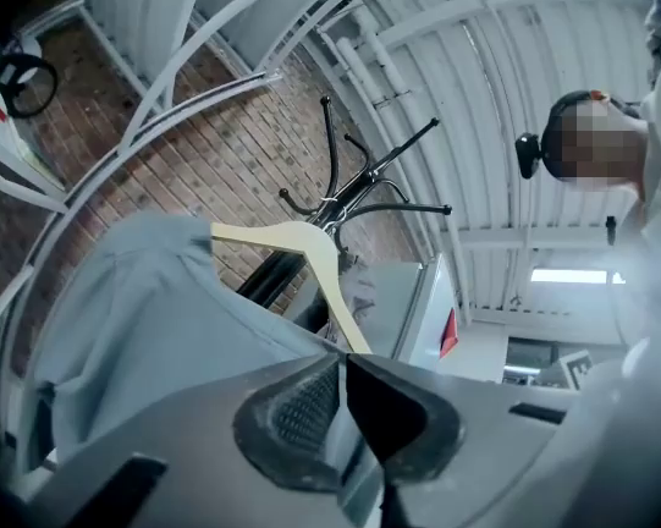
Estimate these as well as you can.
does the surface at (401, 276) sit further than 0.3 m away from the lens
Yes.
Which of the surface at (447, 248) and the surface at (392, 225) is the camera farther from?
The surface at (447, 248).
Does the surface at (510, 280) or the surface at (282, 298) sit farther from the camera?
The surface at (510, 280).
